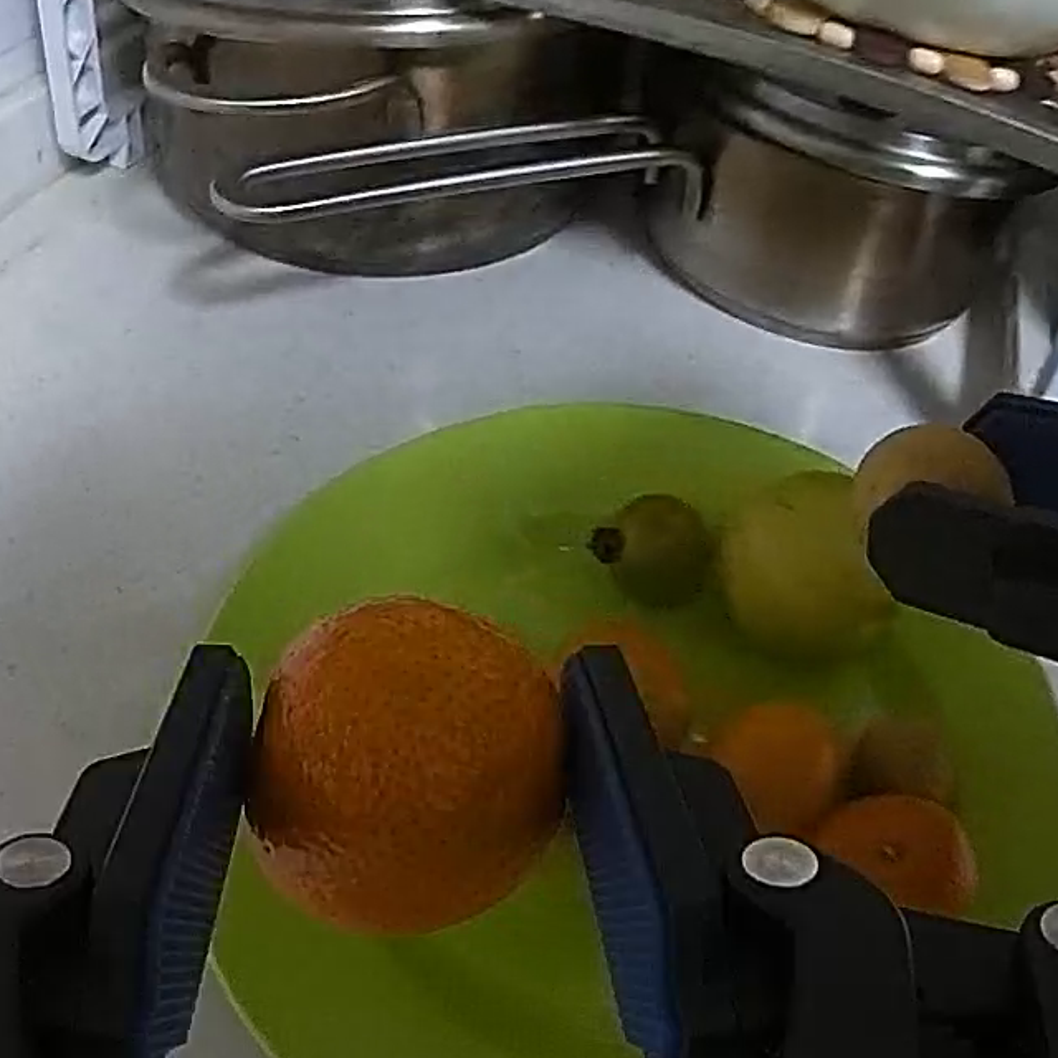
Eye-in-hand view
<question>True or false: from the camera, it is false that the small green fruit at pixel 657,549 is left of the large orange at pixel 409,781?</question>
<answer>true</answer>
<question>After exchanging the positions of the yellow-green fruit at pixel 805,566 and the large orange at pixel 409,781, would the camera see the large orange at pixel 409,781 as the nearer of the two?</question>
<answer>no</answer>
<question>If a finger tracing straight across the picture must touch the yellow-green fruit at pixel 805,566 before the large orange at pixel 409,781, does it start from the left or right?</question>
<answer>right</answer>
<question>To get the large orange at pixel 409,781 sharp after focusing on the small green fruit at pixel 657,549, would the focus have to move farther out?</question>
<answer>no</answer>
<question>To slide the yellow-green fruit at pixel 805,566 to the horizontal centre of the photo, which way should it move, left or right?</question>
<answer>left</answer>
